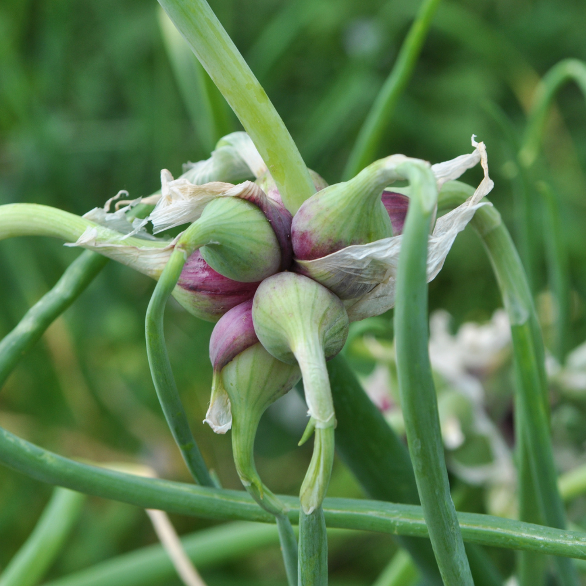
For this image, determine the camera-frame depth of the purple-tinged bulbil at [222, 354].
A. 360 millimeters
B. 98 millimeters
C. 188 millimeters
C.
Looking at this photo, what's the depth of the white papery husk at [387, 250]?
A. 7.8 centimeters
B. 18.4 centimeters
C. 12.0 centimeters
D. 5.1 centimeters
B.
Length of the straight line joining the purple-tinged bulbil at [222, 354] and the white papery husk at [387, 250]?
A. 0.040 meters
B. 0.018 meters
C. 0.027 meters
A.
